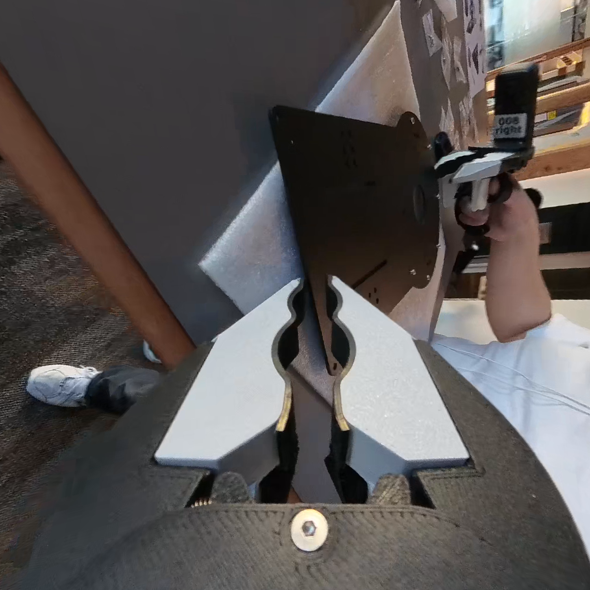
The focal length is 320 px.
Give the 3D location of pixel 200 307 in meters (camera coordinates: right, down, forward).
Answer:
(-0.032, 0.005, 0.114)

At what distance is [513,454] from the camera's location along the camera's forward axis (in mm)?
60

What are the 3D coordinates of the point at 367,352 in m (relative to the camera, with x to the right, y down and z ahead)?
(0.021, 0.017, 0.089)

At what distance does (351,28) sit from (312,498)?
29.0cm

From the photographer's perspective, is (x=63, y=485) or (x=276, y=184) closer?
(x=276, y=184)

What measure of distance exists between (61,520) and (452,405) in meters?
0.080

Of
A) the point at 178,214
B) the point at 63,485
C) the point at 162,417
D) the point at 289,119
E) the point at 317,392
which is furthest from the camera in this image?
the point at 63,485

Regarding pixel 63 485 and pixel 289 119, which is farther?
pixel 63 485

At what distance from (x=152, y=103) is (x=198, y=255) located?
4.7 centimetres

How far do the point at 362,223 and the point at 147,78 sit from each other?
0.132 m

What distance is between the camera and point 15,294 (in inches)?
36.09

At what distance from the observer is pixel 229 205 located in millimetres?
125

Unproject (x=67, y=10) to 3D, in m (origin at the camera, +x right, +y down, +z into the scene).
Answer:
(-0.055, -0.069, 0.086)

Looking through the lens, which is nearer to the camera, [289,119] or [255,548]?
[255,548]

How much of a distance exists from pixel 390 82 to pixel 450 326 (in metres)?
0.384

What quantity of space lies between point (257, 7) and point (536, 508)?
0.190 metres

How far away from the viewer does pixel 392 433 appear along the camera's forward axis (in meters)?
0.066

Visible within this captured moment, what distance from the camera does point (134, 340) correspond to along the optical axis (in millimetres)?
1157

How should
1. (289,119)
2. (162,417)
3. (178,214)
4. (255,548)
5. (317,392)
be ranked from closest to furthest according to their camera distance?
1. (255,548)
2. (162,417)
3. (178,214)
4. (289,119)
5. (317,392)

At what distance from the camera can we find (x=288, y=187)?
5.61 inches

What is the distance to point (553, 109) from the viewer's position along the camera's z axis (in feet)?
12.558

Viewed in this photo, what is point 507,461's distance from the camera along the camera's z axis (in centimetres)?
5.9

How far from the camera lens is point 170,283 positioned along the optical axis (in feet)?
0.345
